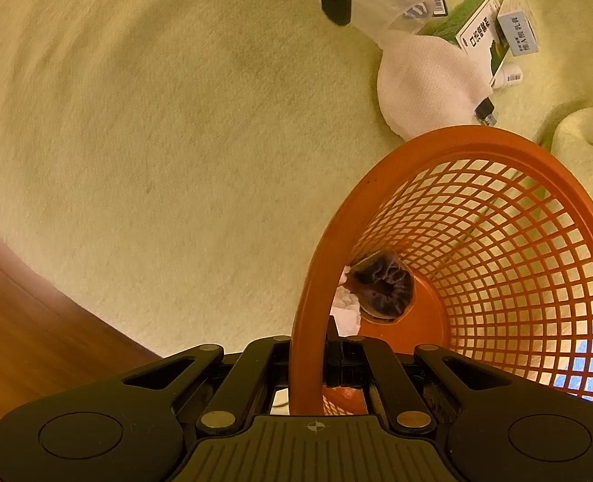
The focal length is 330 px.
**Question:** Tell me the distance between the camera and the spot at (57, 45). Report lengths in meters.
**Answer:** 0.150

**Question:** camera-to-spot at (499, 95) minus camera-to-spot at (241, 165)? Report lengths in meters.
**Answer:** 0.041

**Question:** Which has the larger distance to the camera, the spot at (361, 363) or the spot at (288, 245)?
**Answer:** spot at (288, 245)

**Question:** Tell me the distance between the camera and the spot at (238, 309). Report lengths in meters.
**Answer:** 0.264

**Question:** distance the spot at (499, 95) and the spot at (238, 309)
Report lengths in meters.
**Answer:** 0.316

